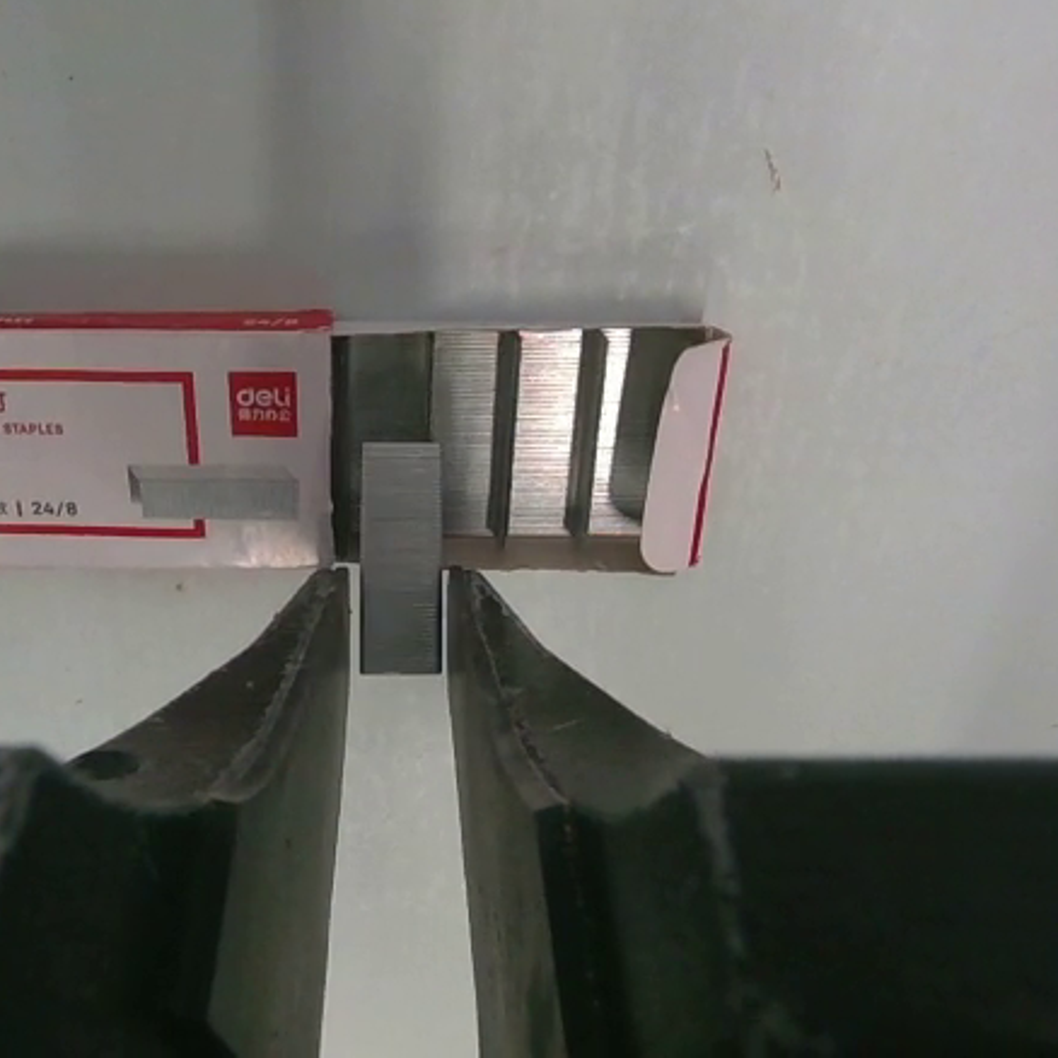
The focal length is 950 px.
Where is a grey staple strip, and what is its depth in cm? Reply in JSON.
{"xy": [402, 472], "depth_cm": 14.3}
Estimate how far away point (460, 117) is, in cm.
13.2
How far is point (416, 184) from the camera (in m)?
0.14
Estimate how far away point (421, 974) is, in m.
0.20
